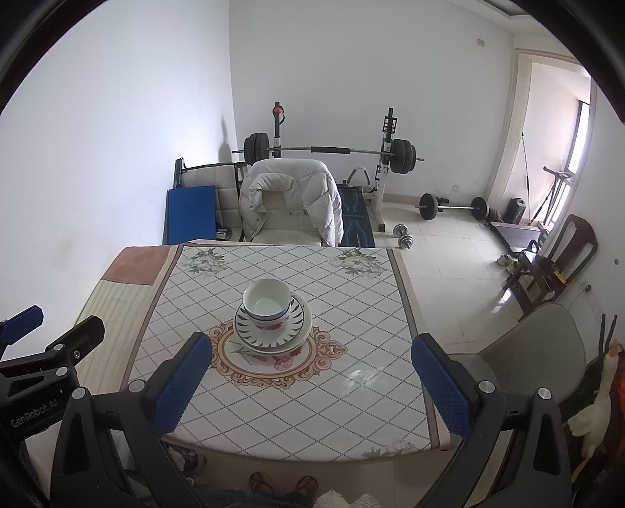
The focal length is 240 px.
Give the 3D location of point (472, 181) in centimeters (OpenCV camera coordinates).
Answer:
(194.0, -100.6, 228.3)

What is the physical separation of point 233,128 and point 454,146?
2.338 metres

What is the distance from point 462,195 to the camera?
243.1 cm

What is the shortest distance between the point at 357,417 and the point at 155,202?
52.79 inches

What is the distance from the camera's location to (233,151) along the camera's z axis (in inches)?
79.16

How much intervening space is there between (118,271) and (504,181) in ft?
11.780

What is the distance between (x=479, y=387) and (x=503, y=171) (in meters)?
3.183

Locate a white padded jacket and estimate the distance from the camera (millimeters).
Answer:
(291, 192), 1270 millimeters

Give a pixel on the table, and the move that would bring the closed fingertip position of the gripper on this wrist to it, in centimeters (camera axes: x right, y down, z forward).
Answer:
[313,410], offset (0.4, 28.6, 33.8)

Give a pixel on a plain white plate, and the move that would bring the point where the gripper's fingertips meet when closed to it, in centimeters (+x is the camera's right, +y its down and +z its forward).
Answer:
(308, 326), offset (-0.8, 11.5, 45.5)

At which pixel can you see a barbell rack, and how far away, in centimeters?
[332, 151], 189.1 centimeters

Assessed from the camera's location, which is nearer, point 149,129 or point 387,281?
point 387,281

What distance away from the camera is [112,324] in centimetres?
59.0

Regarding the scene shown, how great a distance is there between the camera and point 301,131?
210.9cm

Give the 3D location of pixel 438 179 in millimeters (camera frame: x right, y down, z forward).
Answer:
(1445, -981, 2341)

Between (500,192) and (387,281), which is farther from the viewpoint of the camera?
(500,192)

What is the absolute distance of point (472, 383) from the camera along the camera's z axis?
2.78 inches

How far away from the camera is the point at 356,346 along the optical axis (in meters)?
0.587

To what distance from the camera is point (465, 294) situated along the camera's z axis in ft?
5.288

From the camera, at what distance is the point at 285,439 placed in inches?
16.43
